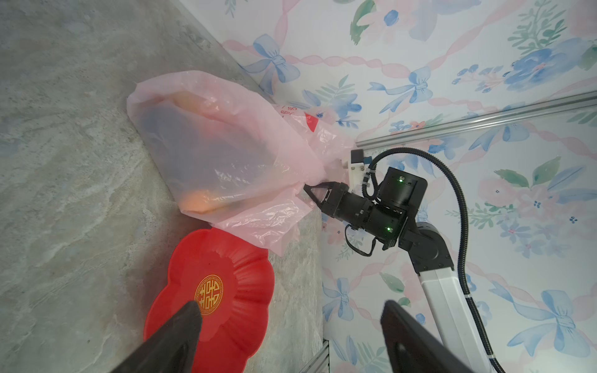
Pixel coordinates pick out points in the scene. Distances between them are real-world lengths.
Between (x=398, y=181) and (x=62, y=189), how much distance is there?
0.46 meters

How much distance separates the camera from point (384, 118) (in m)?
0.74

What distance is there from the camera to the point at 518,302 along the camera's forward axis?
59.0 centimetres

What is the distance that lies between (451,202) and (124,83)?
0.91 meters

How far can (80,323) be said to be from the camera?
0.736 ft

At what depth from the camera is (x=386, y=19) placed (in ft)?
1.39

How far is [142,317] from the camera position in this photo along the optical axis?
0.28 meters

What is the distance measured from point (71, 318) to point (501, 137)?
1.08 meters

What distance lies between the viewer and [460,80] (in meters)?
0.57

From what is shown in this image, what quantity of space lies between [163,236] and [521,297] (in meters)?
0.91

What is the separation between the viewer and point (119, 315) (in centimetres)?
25.4

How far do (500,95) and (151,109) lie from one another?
890 millimetres

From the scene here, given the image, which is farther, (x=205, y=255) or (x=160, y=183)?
(x=205, y=255)

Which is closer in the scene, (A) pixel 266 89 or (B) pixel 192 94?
(B) pixel 192 94

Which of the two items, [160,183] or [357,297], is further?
[357,297]

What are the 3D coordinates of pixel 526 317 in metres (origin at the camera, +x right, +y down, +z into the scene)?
(0.645, 0.324, 0.577)

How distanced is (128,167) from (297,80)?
457 millimetres

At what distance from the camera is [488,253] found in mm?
644

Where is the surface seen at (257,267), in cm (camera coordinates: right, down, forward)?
(-7.7, 14.9, 44.0)

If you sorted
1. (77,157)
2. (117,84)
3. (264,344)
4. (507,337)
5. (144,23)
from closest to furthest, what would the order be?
(77,157) < (117,84) < (144,23) < (264,344) < (507,337)

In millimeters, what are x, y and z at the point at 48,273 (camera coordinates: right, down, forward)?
(-245, 76, 208)

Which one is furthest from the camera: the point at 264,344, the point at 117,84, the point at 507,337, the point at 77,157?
the point at 507,337

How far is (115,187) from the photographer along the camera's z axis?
26.2 centimetres
